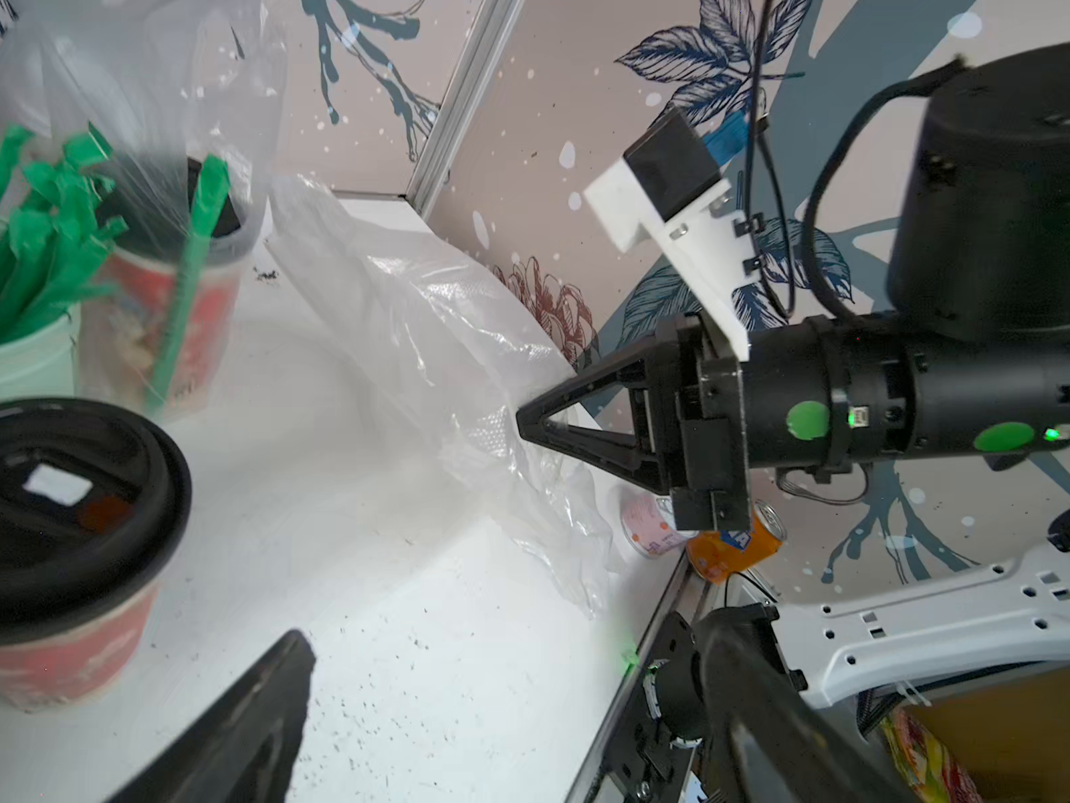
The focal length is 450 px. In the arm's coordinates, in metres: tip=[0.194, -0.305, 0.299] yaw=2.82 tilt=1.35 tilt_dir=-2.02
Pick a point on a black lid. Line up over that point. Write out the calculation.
Black lid: at (25, 499)
Where the gripper would land: below the picture
Error right in the picture: about -0.128 m
Error up in the picture: about 0.054 m
Picture right, in the arm's axes = (cos(yaw), sin(yaw)) = (cos(2.82), sin(2.82)) = (-0.949, 0.316)
Picture up, in the arm's axes = (-sin(yaw), cos(yaw)) = (-0.316, -0.949)
Move = error right * picture right + error up * picture up = -0.128 * (-0.949, 0.316) + 0.054 * (-0.316, -0.949) = (0.104, -0.092) m
New position = tip + move = (0.194, -0.305) + (0.104, -0.092) = (0.298, -0.397) m
Distance to move = sqrt(0.104^2 + (-0.092)^2) = 0.139 m
Already lined up (within 0.02 m)? 0.139 >= 0.02, so no
